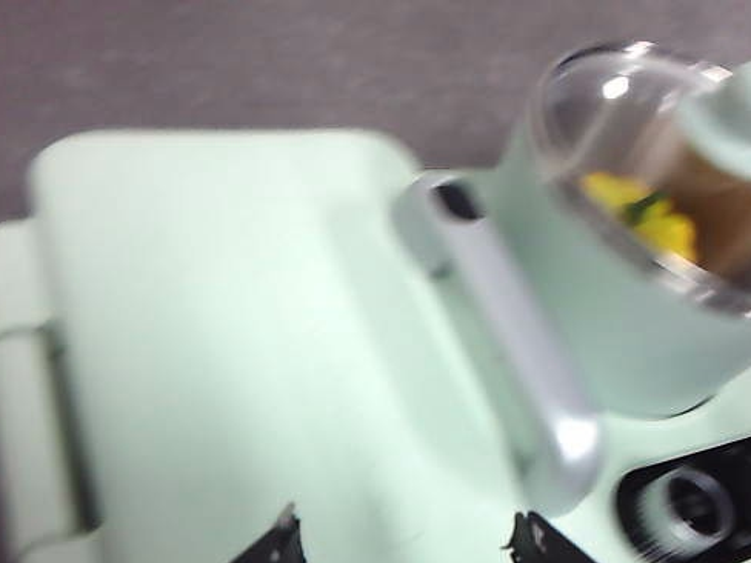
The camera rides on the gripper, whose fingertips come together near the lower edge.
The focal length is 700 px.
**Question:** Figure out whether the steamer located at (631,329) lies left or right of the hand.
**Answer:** Right.

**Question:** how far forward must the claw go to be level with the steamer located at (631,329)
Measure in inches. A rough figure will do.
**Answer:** 7 inches.

